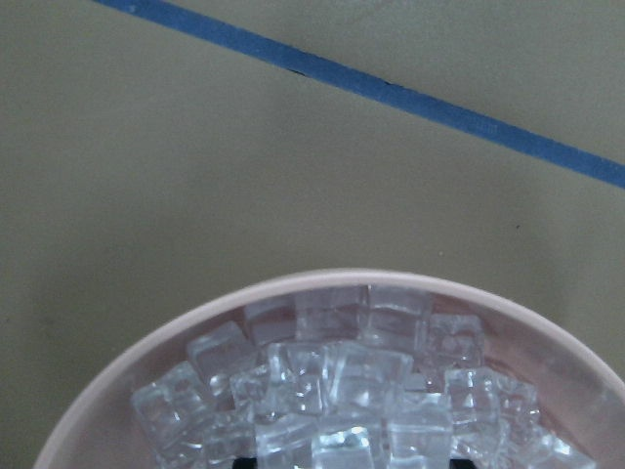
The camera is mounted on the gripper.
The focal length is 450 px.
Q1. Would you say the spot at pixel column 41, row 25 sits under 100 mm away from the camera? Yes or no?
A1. no

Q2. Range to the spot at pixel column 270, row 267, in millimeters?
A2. 219

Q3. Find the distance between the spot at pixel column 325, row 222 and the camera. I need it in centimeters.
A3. 21.6

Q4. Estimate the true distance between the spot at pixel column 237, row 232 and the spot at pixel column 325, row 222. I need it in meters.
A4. 0.042

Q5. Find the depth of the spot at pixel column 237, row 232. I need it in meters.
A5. 0.216

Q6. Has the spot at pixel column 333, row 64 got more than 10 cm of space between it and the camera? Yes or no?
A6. yes

